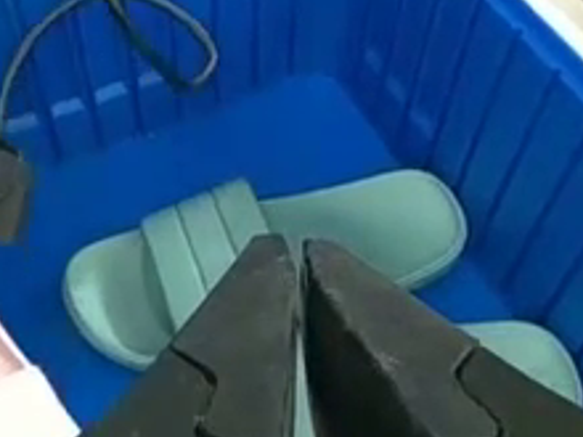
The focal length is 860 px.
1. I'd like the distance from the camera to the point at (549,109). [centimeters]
46.7
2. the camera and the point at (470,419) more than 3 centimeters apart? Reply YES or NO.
YES.
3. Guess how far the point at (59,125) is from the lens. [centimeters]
59.4
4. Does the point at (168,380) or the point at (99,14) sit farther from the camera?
point at (99,14)
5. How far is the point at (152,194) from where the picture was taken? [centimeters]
61.6
